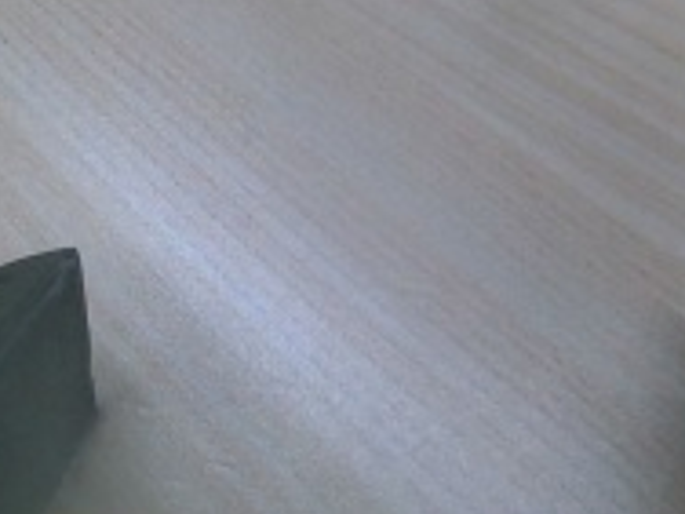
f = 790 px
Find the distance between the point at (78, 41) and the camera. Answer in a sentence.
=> From the viewpoint of this photo, the point at (78, 41) is 5.2 inches away.
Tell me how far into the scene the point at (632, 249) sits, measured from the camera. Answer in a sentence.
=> The distance between the lens and the point at (632, 249) is 4.5 inches.
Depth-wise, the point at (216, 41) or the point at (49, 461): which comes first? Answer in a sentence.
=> When the point at (216, 41) and the point at (49, 461) are compared by distance to the camera, the closer is the point at (49, 461).
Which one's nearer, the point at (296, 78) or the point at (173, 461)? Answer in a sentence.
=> Of the point at (296, 78) and the point at (173, 461), the one in front from the camera's view is the point at (173, 461).
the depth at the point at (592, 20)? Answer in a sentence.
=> Along the camera's viewing axis, the point at (592, 20) is 5.2 inches out.
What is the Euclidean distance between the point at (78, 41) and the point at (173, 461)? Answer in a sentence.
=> The actual distance between the point at (78, 41) and the point at (173, 461) is close to 2.9 inches.
